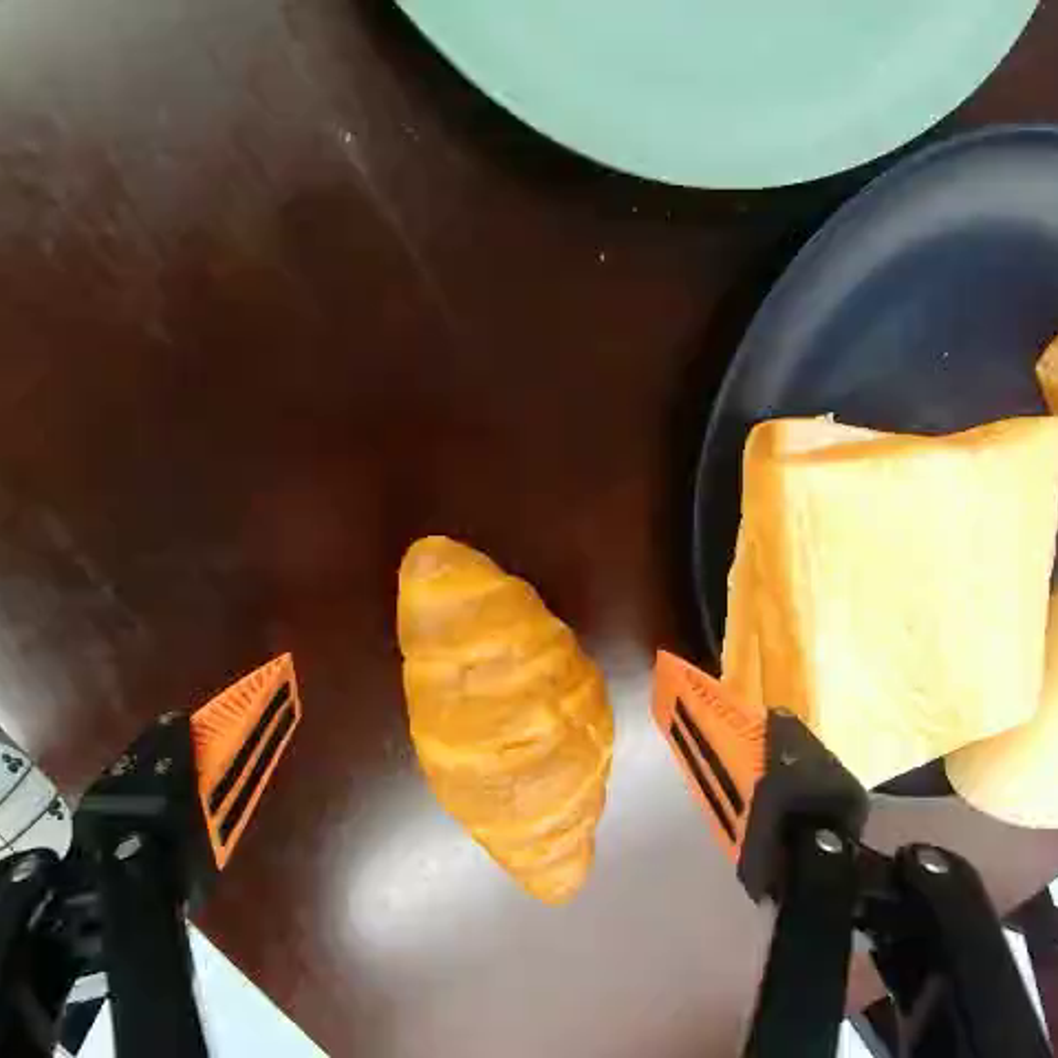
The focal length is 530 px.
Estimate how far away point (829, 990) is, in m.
0.083
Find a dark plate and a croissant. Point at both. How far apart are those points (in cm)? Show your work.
Dark plate: pixel (805, 329), depth: about 17.7 cm
Croissant: pixel (505, 719), depth: about 15.8 cm
Gap across the image: about 16.3 cm
Depth gap = 17.7 - 15.8 = 1.9 cm
Total distance = sqrt(gap across the image^2 + depth gap^2) = sqrt(16.3^2 + 1.9^2) = 16.4 cm
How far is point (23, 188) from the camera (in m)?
0.149
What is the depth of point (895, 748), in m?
0.170
